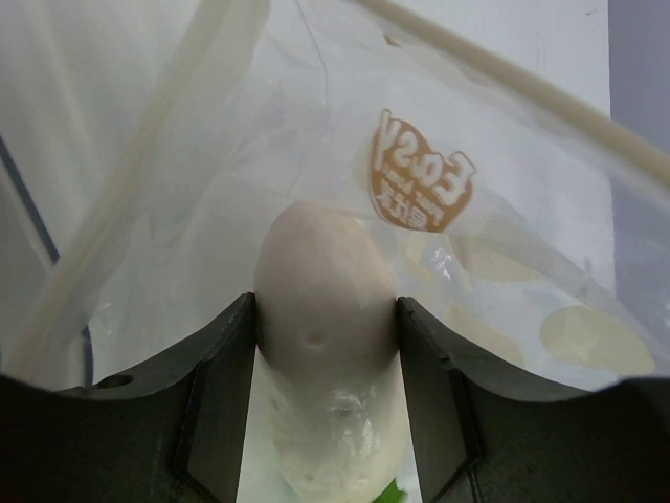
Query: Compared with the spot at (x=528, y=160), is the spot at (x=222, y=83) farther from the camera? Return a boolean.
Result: false
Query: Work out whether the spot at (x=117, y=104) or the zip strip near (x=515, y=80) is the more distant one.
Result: the zip strip near (x=515, y=80)
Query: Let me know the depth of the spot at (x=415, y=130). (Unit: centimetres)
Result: approx. 27.1 centimeters
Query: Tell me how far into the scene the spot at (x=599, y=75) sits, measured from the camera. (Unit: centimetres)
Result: approx. 40.1 centimeters
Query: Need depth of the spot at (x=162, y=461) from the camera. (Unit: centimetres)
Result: approx. 6.4 centimeters
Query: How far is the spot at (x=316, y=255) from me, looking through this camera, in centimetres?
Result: approx. 13.1 centimeters
